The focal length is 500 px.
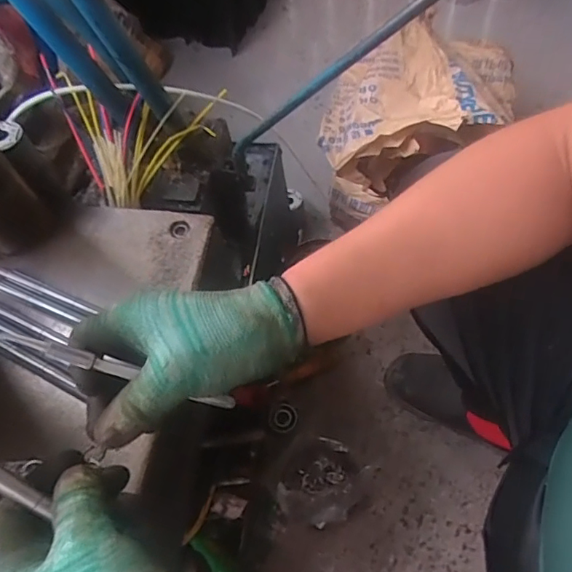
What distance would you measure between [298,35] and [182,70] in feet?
1.105

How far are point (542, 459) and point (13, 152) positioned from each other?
1.741 ft

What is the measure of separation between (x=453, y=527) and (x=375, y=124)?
667mm

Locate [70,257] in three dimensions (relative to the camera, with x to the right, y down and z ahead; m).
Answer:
(-0.201, -0.027, 0.493)

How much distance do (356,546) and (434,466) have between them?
0.558 feet

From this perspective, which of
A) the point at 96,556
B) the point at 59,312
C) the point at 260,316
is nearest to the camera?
the point at 96,556

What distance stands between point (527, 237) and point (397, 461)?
54.3 cm

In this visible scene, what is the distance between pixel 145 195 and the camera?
0.629 m

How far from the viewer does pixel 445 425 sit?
2.626ft

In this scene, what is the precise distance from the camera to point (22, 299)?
0.469 meters

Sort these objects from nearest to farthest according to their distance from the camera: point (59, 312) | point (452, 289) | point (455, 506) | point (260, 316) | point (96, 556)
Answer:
1. point (96, 556)
2. point (260, 316)
3. point (452, 289)
4. point (59, 312)
5. point (455, 506)

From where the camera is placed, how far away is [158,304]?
31.5cm

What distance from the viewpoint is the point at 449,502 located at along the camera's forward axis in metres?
0.739

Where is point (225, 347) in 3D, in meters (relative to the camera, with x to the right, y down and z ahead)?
(-0.034, 0.037, 0.300)

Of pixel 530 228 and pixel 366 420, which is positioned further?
pixel 366 420

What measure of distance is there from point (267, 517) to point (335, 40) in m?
1.198

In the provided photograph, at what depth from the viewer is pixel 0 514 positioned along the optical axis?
0.294 m

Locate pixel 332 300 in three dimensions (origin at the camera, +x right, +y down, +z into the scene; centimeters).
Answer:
(3.3, 1.0, 33.1)

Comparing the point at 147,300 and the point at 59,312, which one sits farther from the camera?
the point at 59,312

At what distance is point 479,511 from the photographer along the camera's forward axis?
0.727m

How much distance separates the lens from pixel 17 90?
64.0 centimetres

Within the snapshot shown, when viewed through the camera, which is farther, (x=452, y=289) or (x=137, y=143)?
(x=137, y=143)

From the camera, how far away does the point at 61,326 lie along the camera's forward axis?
459 millimetres
